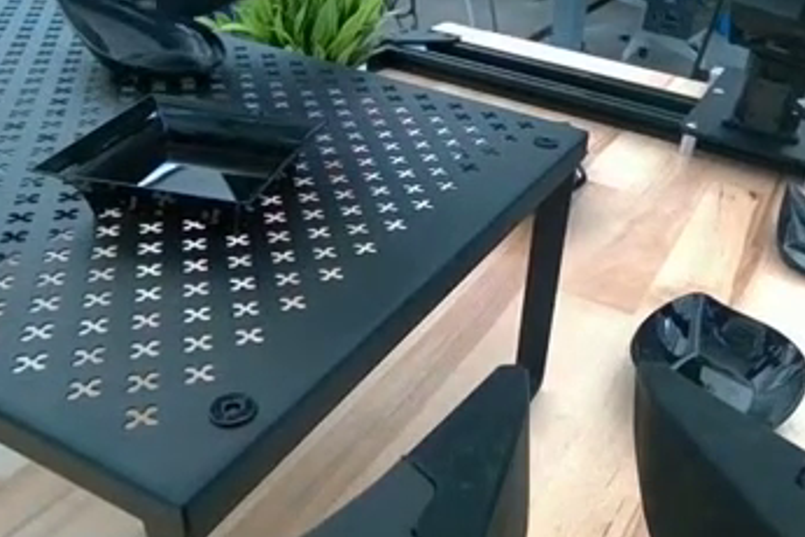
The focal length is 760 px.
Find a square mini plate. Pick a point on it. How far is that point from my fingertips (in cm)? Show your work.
Where the fingertips would meet: at (586, 405), depth ≈ 11.0 cm
Square mini plate: at (187, 150), depth ≈ 25.0 cm
Forward = object depth − fingertip depth = 25.0 − 11.0 = 14.0 cm
Right of the fingertips ≈ -11.9 cm
Down from the fingertips ≈ -6.0 cm
Total distance = √(forward² + right² + down²) = √(14.0² + (-11.9)² + (-6.0)²) = 19.3 cm
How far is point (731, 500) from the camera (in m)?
0.068
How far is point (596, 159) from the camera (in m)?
0.613
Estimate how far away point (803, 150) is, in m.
0.620
